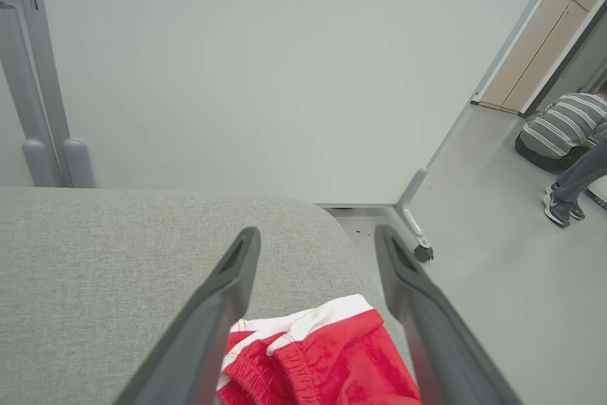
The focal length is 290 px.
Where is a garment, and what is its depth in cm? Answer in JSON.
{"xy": [580, 117], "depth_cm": 160.9}
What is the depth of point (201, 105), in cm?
55.6
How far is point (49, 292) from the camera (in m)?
0.210
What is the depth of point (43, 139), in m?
0.505
